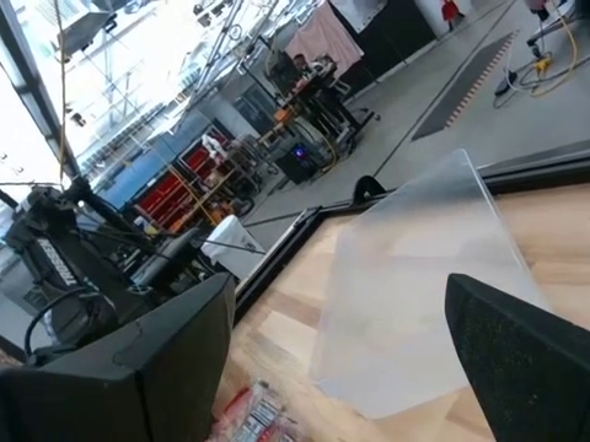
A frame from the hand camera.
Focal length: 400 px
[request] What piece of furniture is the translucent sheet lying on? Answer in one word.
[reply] Table
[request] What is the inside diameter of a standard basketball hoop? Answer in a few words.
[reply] 18 inches (about 46 cm)
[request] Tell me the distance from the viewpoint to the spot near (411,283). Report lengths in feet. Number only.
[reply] 1.4
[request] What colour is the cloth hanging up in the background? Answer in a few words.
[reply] Pale pink
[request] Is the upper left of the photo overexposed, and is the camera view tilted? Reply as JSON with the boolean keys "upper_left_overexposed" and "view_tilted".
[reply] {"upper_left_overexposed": true, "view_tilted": true}
